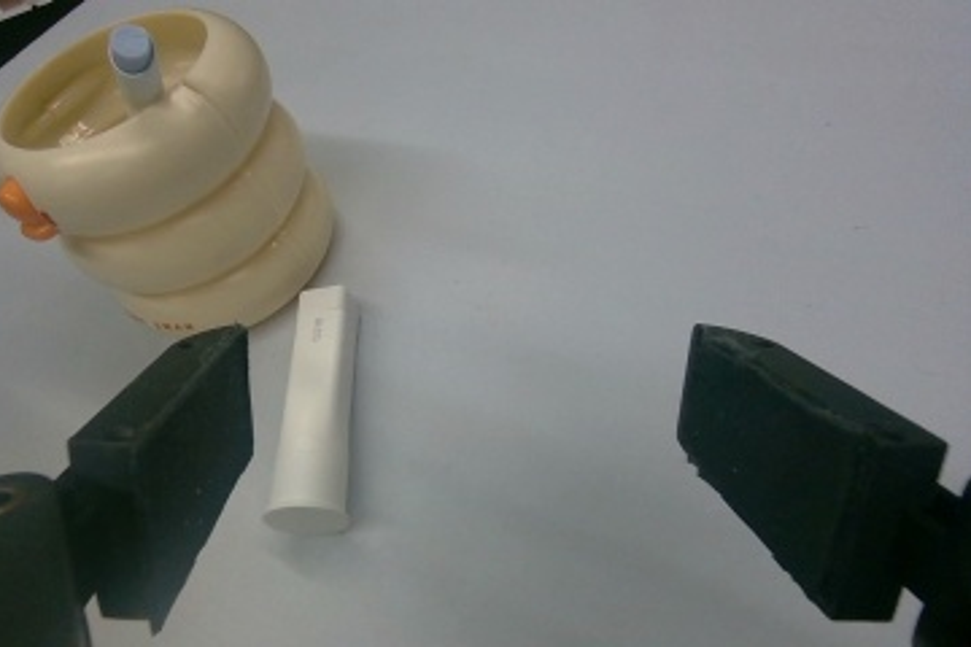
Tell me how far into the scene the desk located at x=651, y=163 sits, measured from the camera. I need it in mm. The camera is 245 millimeters from the desk located at x=651, y=163.
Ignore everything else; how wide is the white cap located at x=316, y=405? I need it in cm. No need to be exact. I'd say 2 centimeters.
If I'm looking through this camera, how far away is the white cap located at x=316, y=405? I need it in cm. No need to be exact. Depth: 19 centimeters.
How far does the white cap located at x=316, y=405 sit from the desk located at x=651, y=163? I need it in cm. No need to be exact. It comes to 17 centimeters.
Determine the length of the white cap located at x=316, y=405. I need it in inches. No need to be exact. I'd put the white cap located at x=316, y=405 at 3 inches.
